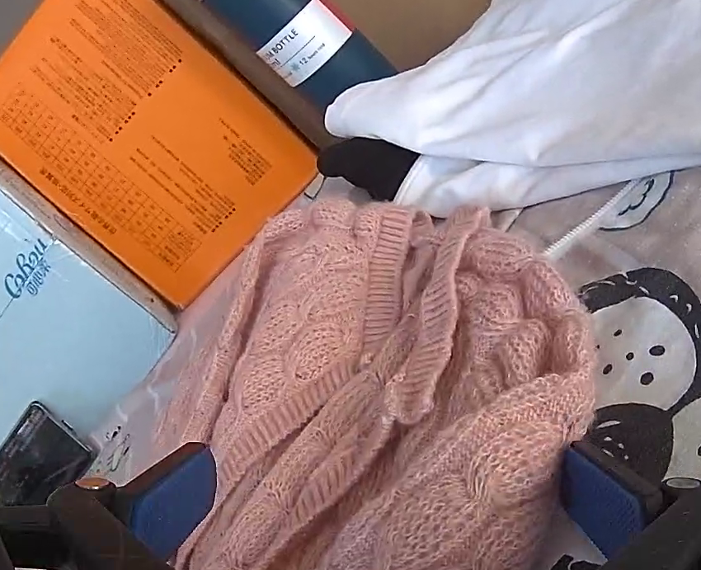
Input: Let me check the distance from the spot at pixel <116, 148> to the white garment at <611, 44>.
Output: That's roughly 41.3 centimetres.
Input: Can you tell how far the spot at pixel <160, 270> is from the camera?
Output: 55.8 centimetres, roughly.
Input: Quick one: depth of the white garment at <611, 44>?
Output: The white garment at <611, 44> sits about 24.0 centimetres away.
